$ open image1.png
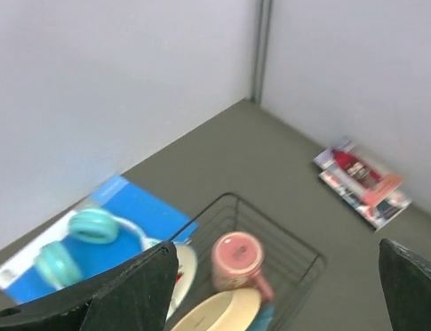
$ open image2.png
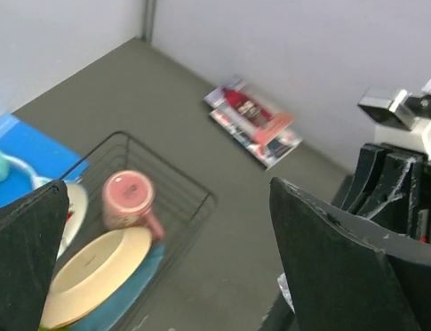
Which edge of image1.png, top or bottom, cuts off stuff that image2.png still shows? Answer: Bottom
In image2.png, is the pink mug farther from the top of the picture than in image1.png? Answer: No
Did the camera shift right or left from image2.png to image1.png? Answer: Left
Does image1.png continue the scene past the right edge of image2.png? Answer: No
